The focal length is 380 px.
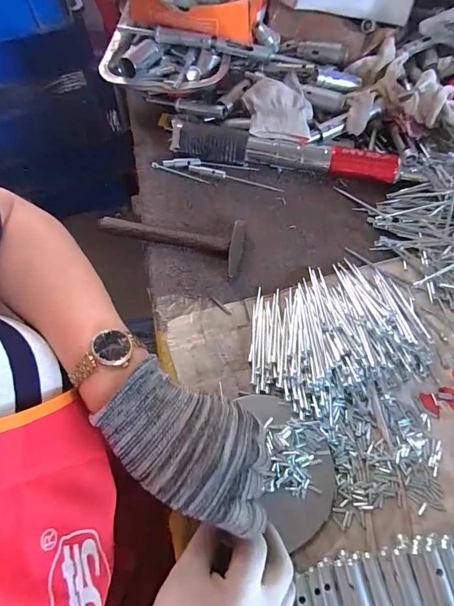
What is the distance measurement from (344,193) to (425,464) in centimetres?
32.2

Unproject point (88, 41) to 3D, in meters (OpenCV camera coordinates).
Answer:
(-0.265, -0.502, 0.685)

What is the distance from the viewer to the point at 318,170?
488mm

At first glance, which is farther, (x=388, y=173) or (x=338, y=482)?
(x=388, y=173)

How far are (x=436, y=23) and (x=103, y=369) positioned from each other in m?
0.562

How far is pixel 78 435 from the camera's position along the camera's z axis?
10.65 inches

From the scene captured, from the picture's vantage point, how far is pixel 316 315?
40.5 centimetres

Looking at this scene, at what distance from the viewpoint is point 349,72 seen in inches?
19.43

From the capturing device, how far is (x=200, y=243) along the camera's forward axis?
44.1 centimetres

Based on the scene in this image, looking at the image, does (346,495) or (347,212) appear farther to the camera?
(347,212)

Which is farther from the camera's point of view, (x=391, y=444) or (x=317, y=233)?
(x=317, y=233)

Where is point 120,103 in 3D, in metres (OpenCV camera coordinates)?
(-0.235, -0.441, 0.799)

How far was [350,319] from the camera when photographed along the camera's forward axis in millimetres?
397

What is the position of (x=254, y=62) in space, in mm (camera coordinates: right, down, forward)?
(38, -333, 500)

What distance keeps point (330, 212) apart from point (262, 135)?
13.2cm

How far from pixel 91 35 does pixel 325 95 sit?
48.6 cm

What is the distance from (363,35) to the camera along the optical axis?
49.3 centimetres

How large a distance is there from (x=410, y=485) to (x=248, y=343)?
0.636ft

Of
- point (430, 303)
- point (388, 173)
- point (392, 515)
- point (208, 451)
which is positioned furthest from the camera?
point (388, 173)

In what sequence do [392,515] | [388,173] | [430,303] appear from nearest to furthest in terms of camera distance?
[392,515] → [430,303] → [388,173]

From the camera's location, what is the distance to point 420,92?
44.7 cm

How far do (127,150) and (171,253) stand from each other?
55.8 cm

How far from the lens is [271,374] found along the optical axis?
1.246 ft
